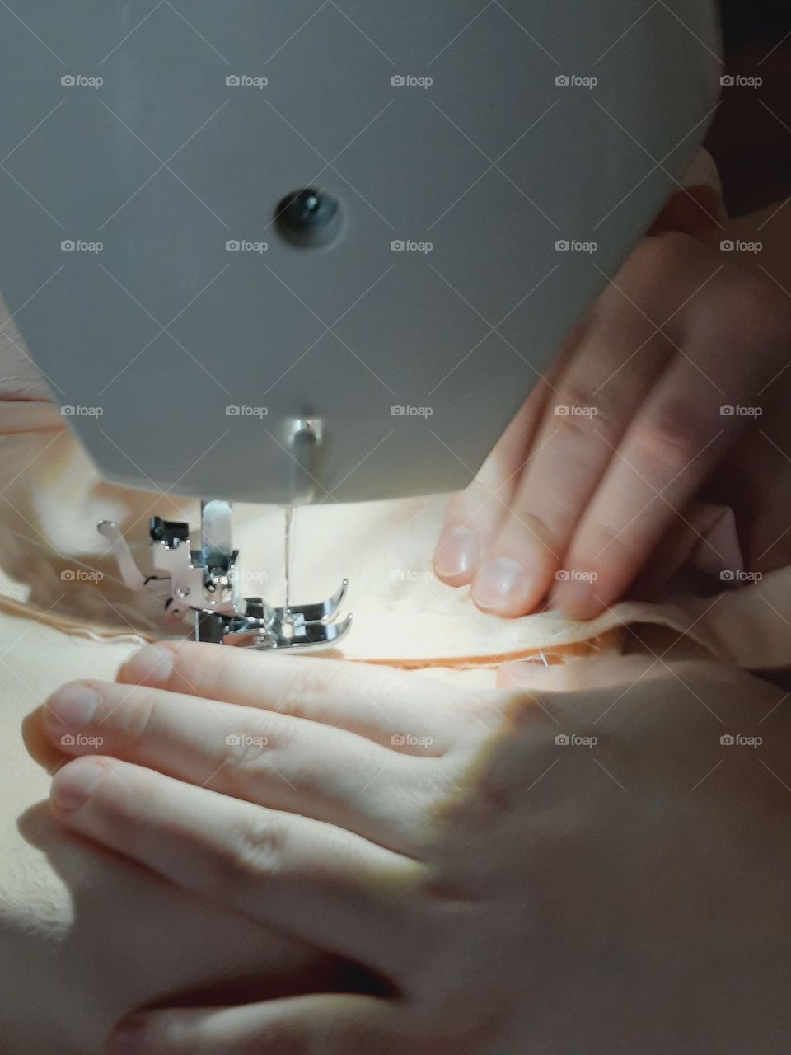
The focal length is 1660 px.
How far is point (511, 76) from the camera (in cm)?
30.2
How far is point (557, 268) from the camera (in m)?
0.327
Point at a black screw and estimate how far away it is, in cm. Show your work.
Position in the image: (308, 218)
Edges: (275, 218), (339, 218)
Apparent size = 339 - 275 = 64 px
Actual size ≈ 1.2 cm
Depth = focal length × actual size / apparent size = 1660 × 1.2 / 64 = 31.1 cm
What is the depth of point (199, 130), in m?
0.298
